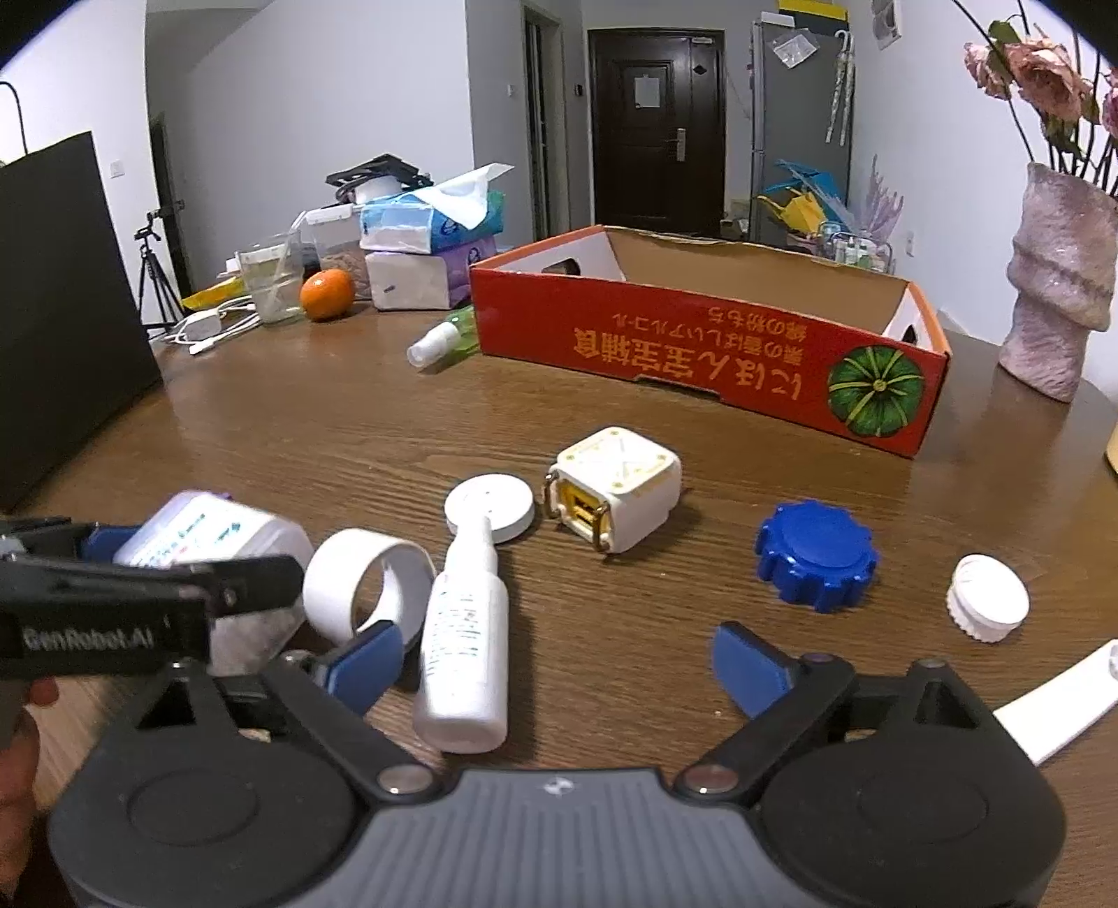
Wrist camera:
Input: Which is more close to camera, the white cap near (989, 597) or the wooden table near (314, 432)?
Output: The white cap
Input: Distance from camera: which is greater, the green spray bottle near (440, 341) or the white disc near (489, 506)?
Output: The green spray bottle
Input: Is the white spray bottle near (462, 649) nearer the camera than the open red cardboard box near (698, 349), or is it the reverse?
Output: The white spray bottle
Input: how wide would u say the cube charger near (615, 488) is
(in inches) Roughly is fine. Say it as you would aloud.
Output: Two inches
